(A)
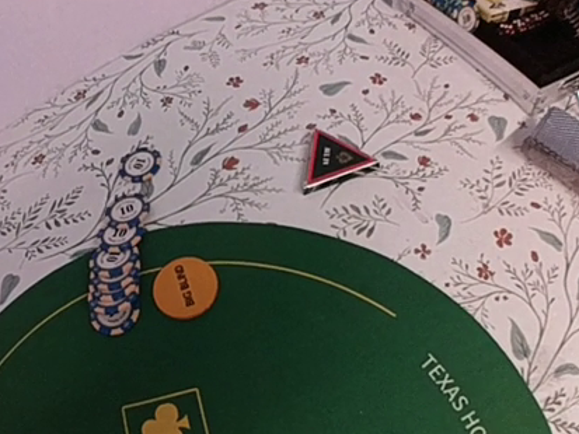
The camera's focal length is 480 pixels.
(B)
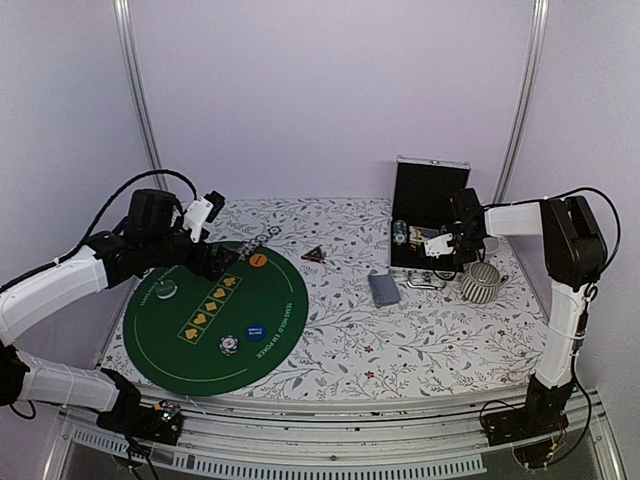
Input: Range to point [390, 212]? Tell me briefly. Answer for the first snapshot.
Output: Close to 36.7 cm.
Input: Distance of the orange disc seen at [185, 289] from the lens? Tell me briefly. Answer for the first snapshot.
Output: 33.6 cm from the camera.
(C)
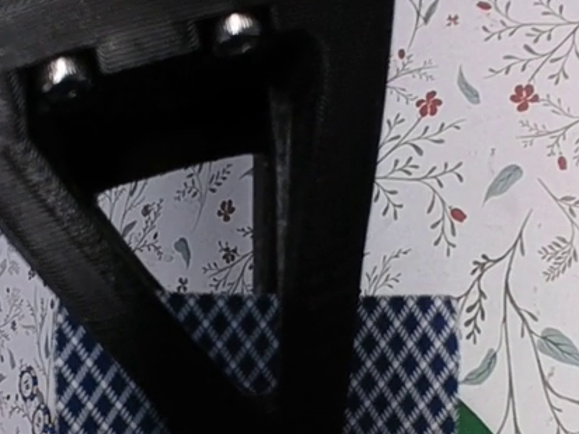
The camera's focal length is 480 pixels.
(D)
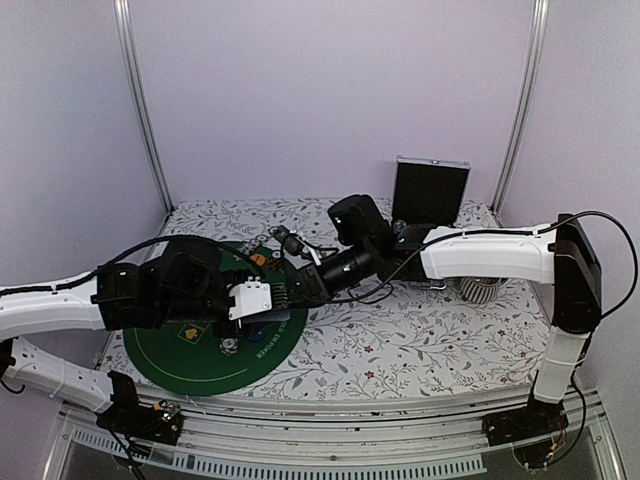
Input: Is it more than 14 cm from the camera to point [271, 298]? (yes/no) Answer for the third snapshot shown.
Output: no
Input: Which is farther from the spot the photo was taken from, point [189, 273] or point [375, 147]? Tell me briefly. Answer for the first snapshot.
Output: Point [375, 147] is the more distant one.
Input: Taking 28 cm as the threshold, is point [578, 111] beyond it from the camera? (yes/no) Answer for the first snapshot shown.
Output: yes
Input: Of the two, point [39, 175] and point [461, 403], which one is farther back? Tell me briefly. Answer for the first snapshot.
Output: Farther: point [39, 175]
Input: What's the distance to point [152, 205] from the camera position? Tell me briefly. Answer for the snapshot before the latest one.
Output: Point [152, 205] sits about 41.1 cm away.
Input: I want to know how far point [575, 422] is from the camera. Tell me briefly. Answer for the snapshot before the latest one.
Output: 20.2 cm or so.
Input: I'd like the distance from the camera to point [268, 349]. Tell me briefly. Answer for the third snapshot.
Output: It's about 6.5 cm away.
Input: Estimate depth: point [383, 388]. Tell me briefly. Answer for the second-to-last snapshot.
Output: The camera is 6.2 cm from point [383, 388].
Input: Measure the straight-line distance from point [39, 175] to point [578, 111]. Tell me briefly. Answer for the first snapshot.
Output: My estimate is 53.8 cm.
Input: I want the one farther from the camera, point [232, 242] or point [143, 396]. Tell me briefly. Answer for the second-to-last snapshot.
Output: Point [232, 242] is more distant.
